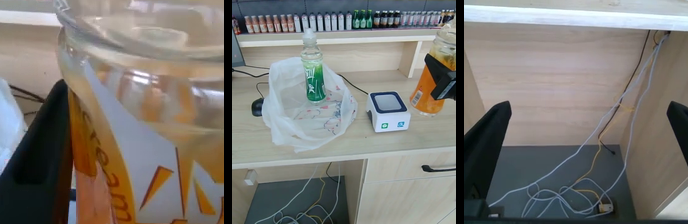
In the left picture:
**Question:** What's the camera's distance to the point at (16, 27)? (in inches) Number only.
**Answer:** 23.2

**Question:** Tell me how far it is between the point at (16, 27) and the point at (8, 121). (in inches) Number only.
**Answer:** 9.8

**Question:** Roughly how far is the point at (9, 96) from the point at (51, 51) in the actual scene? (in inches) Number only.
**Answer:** 7.4

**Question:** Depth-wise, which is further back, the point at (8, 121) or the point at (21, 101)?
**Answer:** point at (21, 101)

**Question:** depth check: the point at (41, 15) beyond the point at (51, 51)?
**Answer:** no

